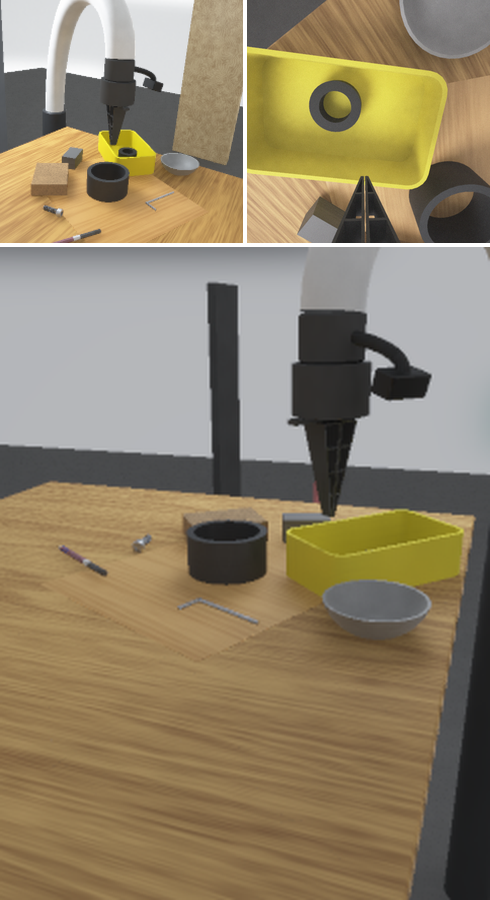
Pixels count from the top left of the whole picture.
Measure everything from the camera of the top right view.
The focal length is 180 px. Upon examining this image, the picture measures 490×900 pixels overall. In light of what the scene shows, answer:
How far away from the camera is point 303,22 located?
0.181m

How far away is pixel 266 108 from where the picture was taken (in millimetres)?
199

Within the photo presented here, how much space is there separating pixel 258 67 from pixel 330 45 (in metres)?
0.075

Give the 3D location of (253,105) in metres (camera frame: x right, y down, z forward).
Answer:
(-0.115, -0.016, 0.181)

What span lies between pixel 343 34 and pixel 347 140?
0.113 m

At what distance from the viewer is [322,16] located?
180mm

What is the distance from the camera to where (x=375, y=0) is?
0.177 meters

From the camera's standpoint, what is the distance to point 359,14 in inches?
7.07

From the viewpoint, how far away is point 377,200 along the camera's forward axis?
0.402ft

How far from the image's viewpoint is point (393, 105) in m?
0.200

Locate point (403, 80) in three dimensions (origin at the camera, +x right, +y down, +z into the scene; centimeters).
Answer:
(3.8, -4.4, 19.3)

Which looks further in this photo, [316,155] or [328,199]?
[328,199]

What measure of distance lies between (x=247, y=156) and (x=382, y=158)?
141mm

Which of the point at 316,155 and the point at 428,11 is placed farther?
the point at 316,155

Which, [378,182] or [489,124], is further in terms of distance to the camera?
[489,124]

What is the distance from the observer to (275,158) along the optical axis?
189mm

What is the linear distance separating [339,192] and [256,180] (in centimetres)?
10.5
